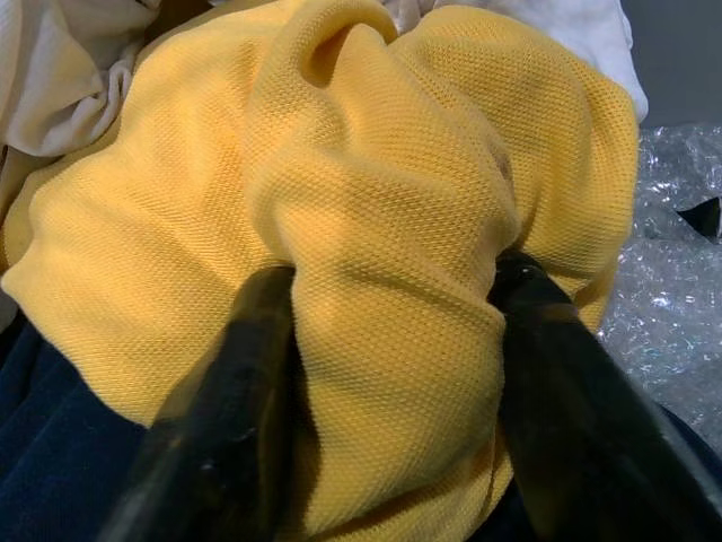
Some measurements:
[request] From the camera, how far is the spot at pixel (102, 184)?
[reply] Approximately 113 mm
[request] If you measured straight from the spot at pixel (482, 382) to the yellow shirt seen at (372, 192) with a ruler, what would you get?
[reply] Approximately 33 mm
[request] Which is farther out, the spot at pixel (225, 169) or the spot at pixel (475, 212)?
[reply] The spot at pixel (225, 169)
